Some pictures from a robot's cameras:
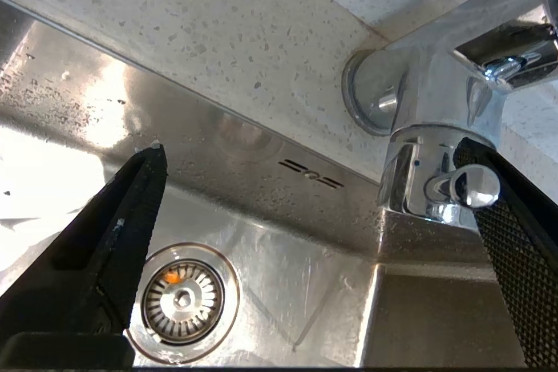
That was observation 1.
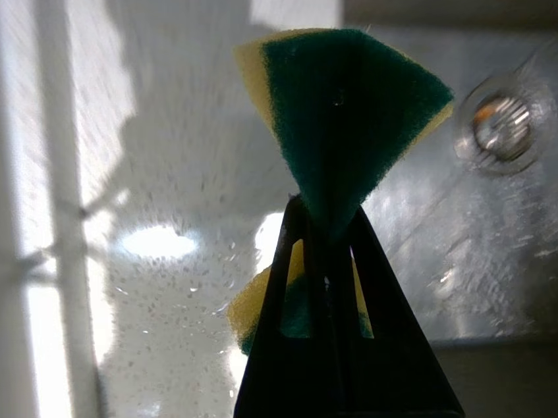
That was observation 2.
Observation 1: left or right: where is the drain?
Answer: left
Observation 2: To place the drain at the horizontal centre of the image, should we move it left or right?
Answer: left
